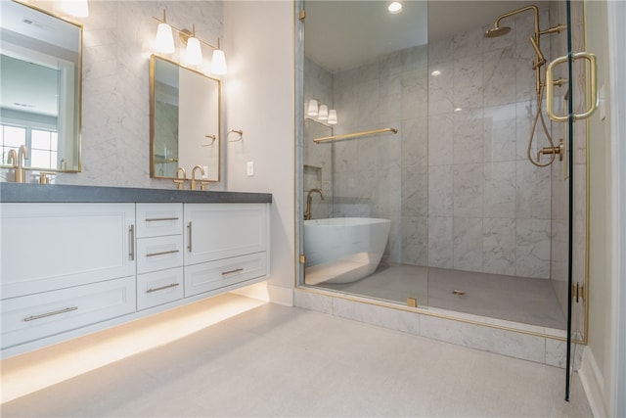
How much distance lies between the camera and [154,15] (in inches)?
91.7

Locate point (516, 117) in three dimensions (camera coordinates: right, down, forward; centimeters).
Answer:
(201, -90, 308)

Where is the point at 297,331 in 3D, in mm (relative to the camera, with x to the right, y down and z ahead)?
(-95, 767, 1960)

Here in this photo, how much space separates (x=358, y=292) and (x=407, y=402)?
1.01m

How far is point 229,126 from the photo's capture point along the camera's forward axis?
2805mm

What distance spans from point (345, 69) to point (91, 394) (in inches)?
94.2

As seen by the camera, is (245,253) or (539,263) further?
(539,263)

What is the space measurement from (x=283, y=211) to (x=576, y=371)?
1.95 m

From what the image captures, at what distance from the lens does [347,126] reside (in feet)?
7.72

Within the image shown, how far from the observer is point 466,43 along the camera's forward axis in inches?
132

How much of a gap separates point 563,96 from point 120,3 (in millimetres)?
3078

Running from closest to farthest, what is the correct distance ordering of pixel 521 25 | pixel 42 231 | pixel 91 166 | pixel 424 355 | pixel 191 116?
pixel 42 231
pixel 424 355
pixel 91 166
pixel 191 116
pixel 521 25

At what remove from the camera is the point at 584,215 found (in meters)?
1.51

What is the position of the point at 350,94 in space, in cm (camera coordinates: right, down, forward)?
(28, -85, 233)

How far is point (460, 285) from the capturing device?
2730mm

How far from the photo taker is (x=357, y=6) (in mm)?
2266

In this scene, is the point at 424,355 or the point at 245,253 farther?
the point at 245,253

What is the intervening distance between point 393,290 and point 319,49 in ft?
6.17

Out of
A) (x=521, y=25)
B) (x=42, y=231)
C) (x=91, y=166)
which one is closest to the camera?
(x=42, y=231)

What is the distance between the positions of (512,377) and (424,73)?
1.85 meters

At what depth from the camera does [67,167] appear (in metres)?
1.86

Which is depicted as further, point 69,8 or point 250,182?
point 250,182

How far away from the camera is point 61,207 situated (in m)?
1.32
